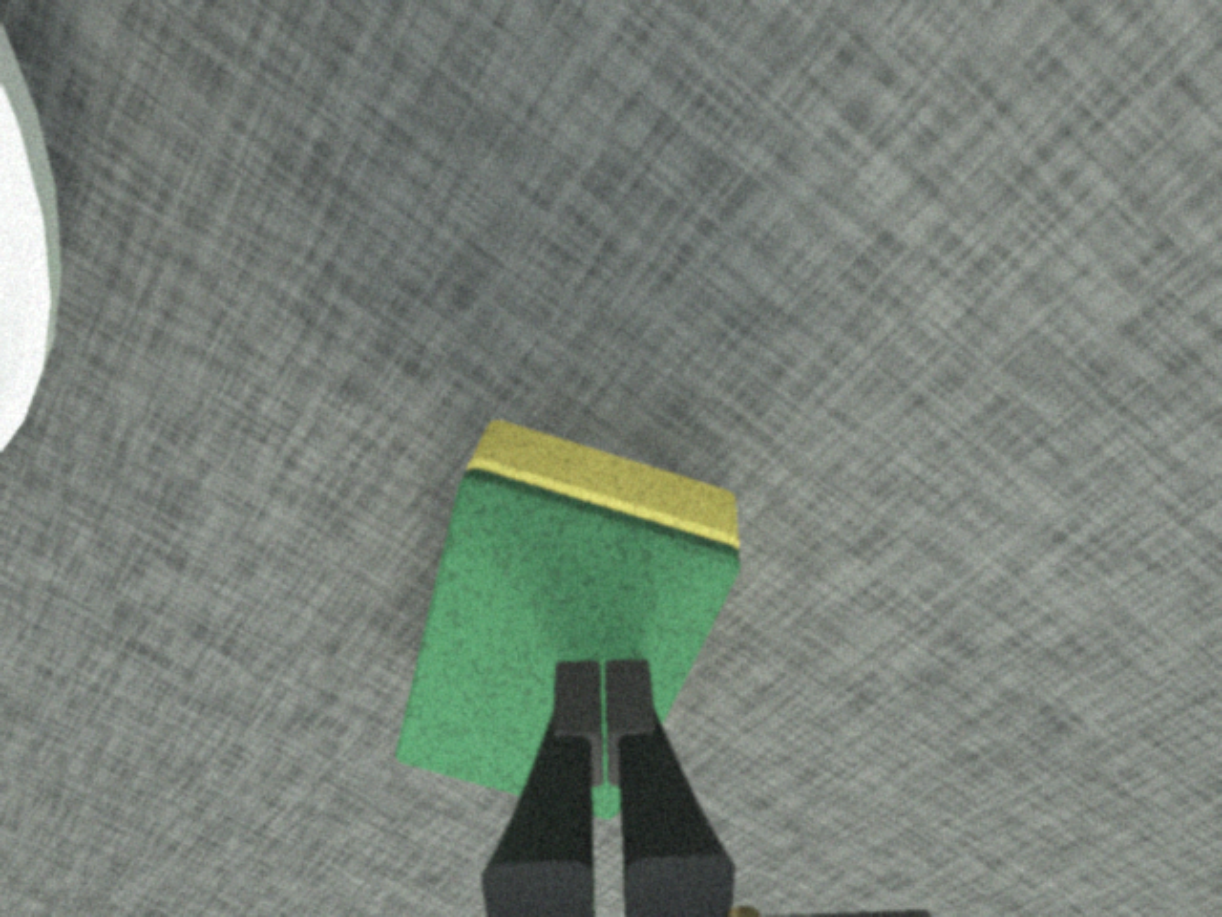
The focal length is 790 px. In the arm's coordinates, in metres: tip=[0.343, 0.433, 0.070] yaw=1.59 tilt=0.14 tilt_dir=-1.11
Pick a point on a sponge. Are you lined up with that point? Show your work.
Sponge: pixel (556, 593)
Where the gripper would land: (606, 656)
Offset right in the picture ≈ -0.010 m
Offset up in the picture ≈ 0.016 m
Picture right, in the arm's axes = (cos(yaw), sin(yaw)) = (cos(1.59), sin(1.59)) = (-0.019, 1.000)
Picture up, in the arm's axes = (-sin(yaw), cos(yaw)) = (-1.000, -0.019)
Move = offset right × picture right + offset up × picture up = -0.010 × (-0.019, 1.000) + 0.016 × (-1.000, -0.019) = (-0.016, -0.010) m
New position = tip + move = (0.343, 0.433) + (-0.016, -0.010) = (0.327, 0.423) m
Distance to move = √((-0.016)² + (-0.010)²) = 0.019 m
Lined up (within 0.02 m)? 0.019 < 0.02, so yes
